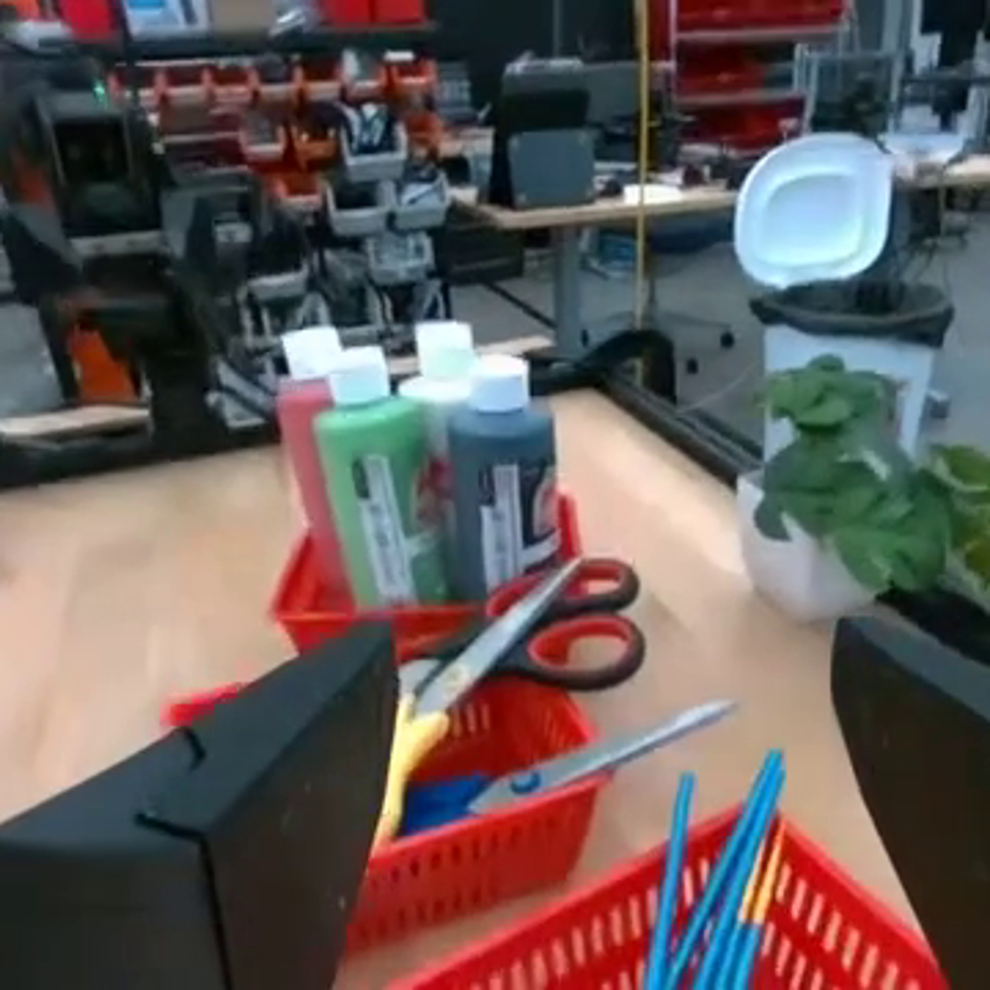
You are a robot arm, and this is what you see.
**Question:** What is the depth gap between the gripper fingertips and the thin blue brush at pixel <666, 895>, along the approach direction only in inches?
**Answer:** about 4.4 inches

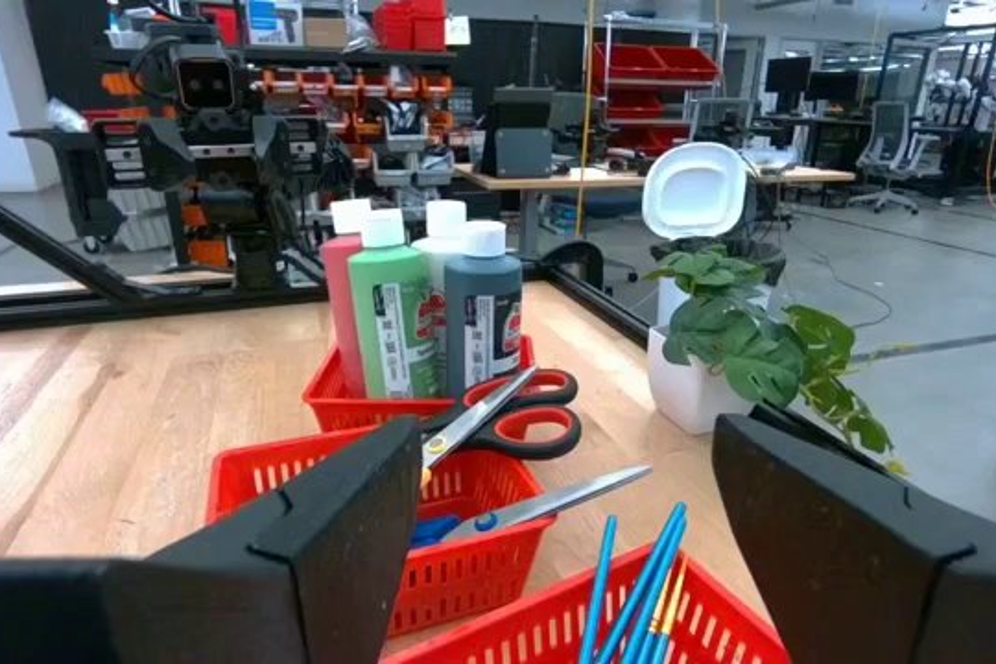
**Question:** What is the depth gap between the gripper fingertips and the blue brush at pixel <592, 624>, along the approach direction only in inches?
**Answer:** about 2.9 inches

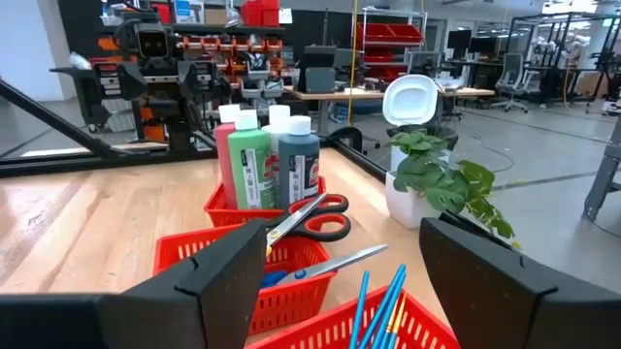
**Question:** What is the depth gap between the gripper fingertips and the red tray at pixel <324, 333>, along the approach direction only in inches?
**Answer:** about 3.0 inches

